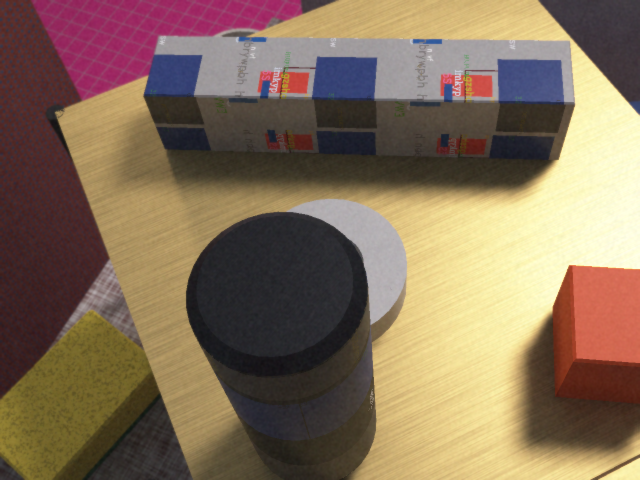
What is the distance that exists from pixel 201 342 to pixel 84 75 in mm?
1820

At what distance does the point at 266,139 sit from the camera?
16.16 inches

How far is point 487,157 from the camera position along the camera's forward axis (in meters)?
0.407

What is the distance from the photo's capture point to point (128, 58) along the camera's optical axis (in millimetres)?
1935

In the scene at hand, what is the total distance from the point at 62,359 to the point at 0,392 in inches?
27.27

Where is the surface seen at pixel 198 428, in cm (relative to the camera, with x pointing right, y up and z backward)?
(-5.2, -8.1, -34.9)

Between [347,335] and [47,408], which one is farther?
[47,408]

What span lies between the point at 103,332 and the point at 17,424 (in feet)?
0.267

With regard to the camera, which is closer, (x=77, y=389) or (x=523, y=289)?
(x=523, y=289)

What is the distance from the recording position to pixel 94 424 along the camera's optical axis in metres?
0.534

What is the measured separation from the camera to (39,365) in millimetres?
558

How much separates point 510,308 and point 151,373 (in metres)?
0.278

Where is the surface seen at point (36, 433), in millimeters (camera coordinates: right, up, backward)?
(-187, -128, -534)

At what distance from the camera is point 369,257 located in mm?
363

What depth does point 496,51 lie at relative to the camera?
385 mm

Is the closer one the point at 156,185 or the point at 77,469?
the point at 156,185

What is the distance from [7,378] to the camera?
3.865ft
